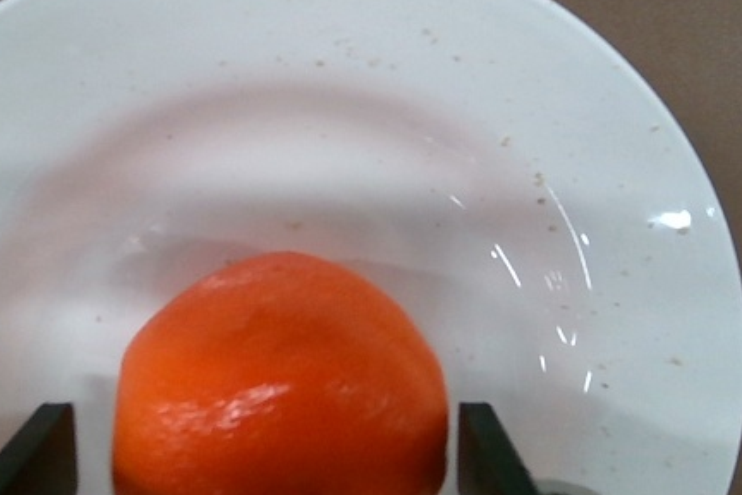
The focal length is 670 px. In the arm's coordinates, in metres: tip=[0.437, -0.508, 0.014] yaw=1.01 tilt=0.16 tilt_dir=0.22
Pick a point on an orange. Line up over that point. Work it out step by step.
Orange: pixel (284, 409)
Going straight down, the gripper lands at: (267, 419)
Offset right in the image ≈ 0.002 m
Offset up in the image ≈ 0.027 m
Image right, in the arm's axes = (cos(yaw), sin(yaw)) = (cos(1.01), sin(1.01)) = (0.532, 0.847)
Image up, in the arm's axes = (-sin(yaw), cos(yaw)) = (-0.847, 0.532)
Move = offset right × image right + offset up × image up = 0.002 × (0.532, 0.847) + 0.027 × (-0.847, 0.532) = (-0.022, 0.016) m
Target = tip + move = (0.437, -0.508) + (-0.022, 0.016) = (0.415, -0.492) m
Distance to move = √((-0.022)² + 0.016²) = 0.027 m
Lined up to begin with (within 0.02 m)? 0.027 ≥ 0.02, so no
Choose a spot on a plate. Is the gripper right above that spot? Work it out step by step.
Plate: pixel (270, 38)
Going straight down, the gripper lands at: (267, 419)
Offset right in the image ≈ 0.004 m
Offset up in the image ≈ 0.092 m
Image right, in the arm's axes = (cos(yaw), sin(yaw)) = (cos(1.01), sin(1.01)) = (0.532, 0.847)
Image up, in the arm's axes = (-sin(yaw), cos(yaw)) = (-0.847, 0.532)
Move = offset right × image right + offset up × image up = 0.004 × (0.532, 0.847) + 0.092 × (-0.847, 0.532) = (-0.076, 0.052) m
Target = tip + move = (0.437, -0.508) + (-0.076, 0.052) = (0.361, -0.456) m
Distance to move = √((-0.076)² + 0.052²) = 0.092 m
Lined up (within 0.02 m)? 0.092 ≥ 0.02, so no
